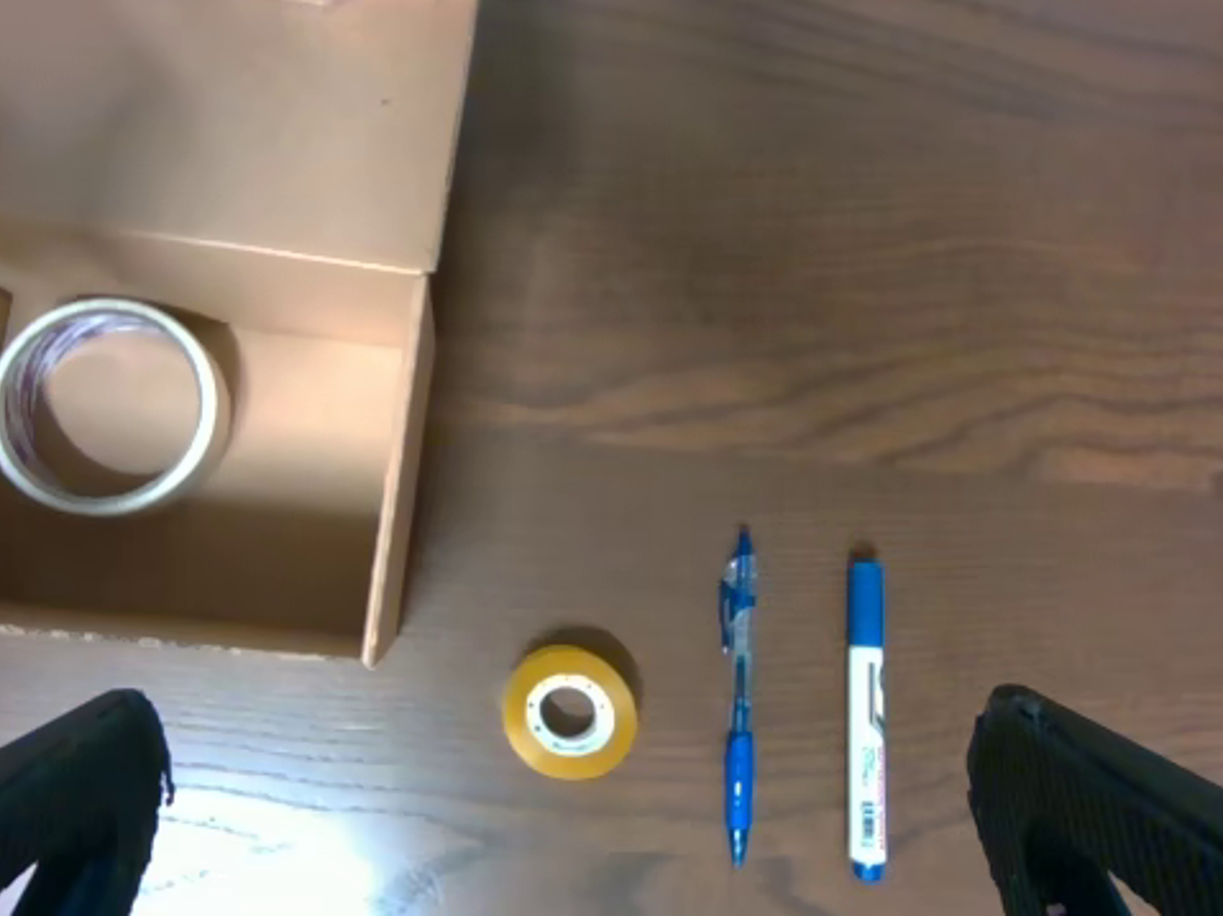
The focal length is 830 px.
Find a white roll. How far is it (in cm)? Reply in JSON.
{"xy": [88, 318], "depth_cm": 35.1}
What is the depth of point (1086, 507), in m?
0.409
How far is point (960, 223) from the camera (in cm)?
42.1
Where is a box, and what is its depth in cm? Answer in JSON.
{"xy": [195, 139], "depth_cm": 29.2}
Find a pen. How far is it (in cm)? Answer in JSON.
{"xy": [735, 597], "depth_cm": 37.8}
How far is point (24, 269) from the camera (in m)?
0.332
